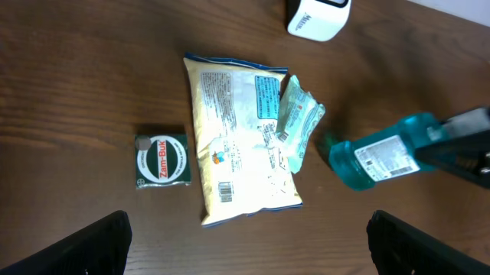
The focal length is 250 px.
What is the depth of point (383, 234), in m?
0.087
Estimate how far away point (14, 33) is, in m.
0.283
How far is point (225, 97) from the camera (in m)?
0.296
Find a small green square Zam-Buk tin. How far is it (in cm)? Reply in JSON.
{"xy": [161, 149], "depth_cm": 29.3}
